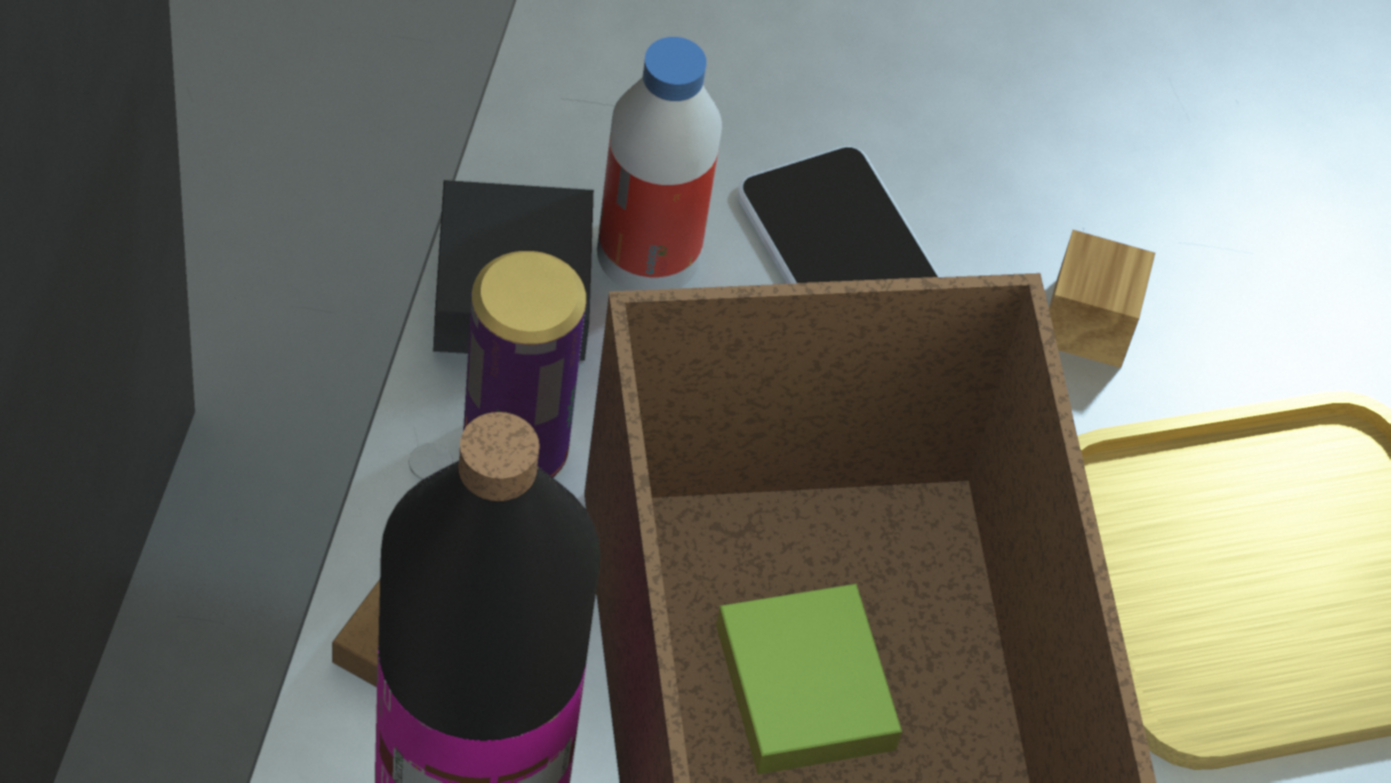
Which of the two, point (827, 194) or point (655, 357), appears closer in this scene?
point (655, 357)

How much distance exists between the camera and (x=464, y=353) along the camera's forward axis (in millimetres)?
1591

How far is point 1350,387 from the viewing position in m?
1.634

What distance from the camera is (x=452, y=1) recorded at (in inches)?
109.32

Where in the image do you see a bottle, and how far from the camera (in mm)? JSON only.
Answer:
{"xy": [660, 171], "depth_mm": 1540}

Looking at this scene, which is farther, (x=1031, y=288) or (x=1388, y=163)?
(x=1388, y=163)

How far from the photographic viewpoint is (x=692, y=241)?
5.250ft

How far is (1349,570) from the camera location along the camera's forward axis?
156.6 cm

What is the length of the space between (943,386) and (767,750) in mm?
195

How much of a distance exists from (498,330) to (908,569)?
0.248 metres

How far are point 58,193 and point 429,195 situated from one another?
739 mm

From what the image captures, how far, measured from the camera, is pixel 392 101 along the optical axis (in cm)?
270.6

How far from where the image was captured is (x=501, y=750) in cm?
130.4

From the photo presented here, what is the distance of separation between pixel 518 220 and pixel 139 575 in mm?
916

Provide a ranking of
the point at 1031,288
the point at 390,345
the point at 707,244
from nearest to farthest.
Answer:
the point at 1031,288 < the point at 707,244 < the point at 390,345

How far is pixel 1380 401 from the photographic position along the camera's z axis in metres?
1.614

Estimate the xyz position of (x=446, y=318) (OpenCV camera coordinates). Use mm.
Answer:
(-124, -36, 1566)

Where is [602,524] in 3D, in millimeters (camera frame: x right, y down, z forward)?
(-44, 63, 1480)
